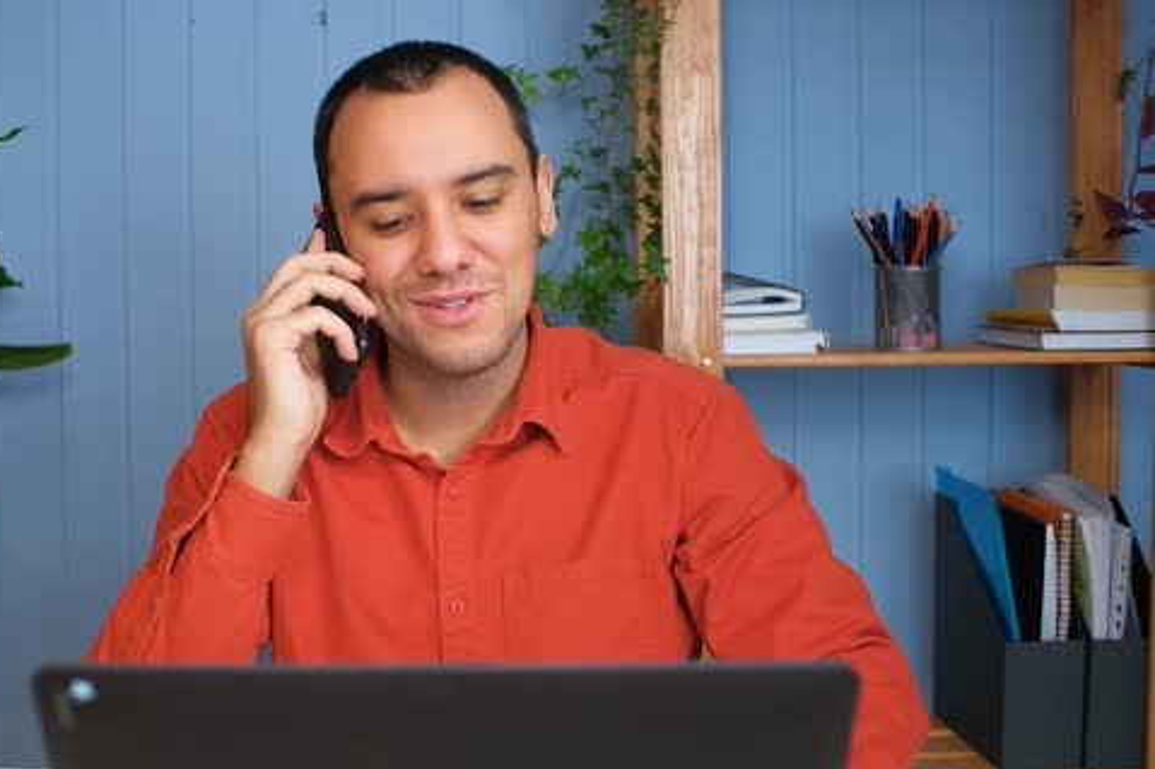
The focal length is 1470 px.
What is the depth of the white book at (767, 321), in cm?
235.2
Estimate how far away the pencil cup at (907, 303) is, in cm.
240.8
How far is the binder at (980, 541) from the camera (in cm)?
238.3
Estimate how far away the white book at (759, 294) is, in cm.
235.0
